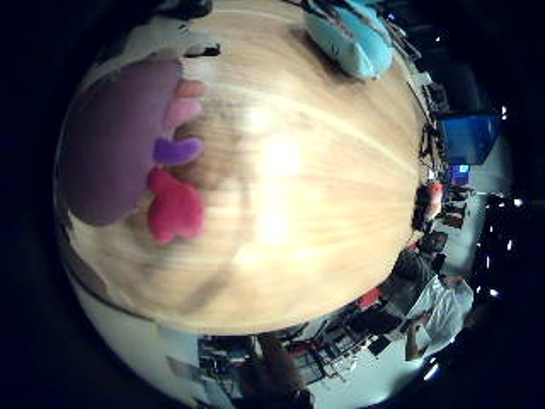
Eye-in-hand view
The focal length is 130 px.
### Pick the nearer of point x=263, y=198 and point x=319, y=205. Reply in plain English.
Going with point x=263, y=198.

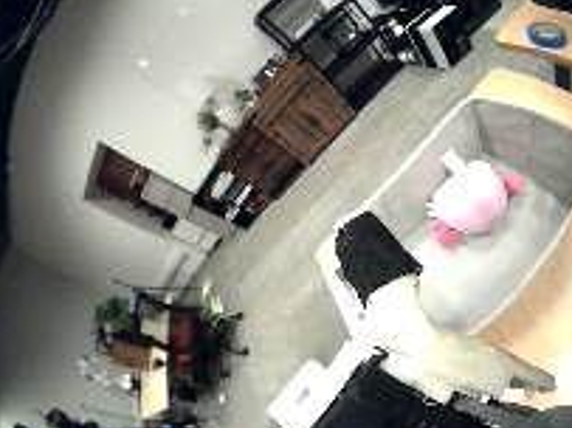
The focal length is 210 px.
### Pick the nearer of point x=119, y=195 and point x=471, y=212. Reply in plain English.
Going with point x=471, y=212.

